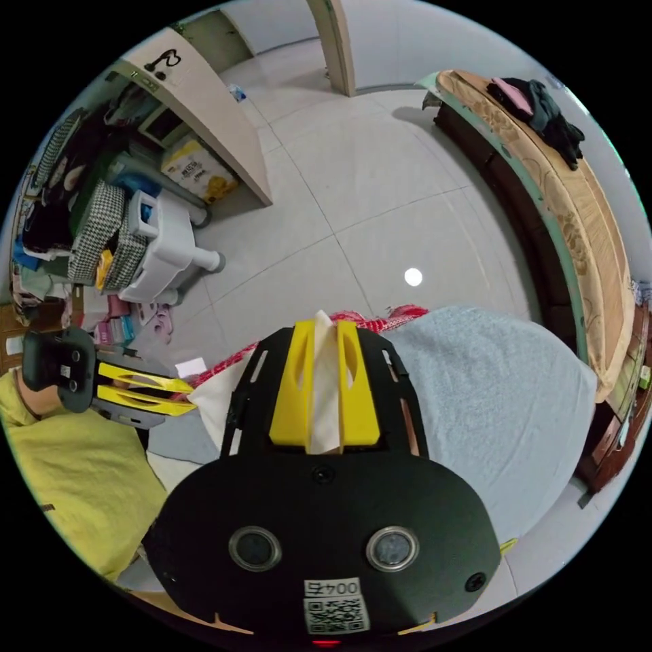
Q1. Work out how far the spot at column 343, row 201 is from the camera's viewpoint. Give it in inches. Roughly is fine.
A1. around 39 inches

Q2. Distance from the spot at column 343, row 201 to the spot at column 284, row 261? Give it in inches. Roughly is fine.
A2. around 20 inches

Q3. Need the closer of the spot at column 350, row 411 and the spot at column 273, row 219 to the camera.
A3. the spot at column 350, row 411

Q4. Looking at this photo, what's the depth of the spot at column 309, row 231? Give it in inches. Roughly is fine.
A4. around 40 inches

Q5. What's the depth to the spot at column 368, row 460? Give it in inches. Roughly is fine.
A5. around 2 inches

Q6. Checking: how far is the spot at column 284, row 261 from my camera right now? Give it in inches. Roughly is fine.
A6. around 42 inches

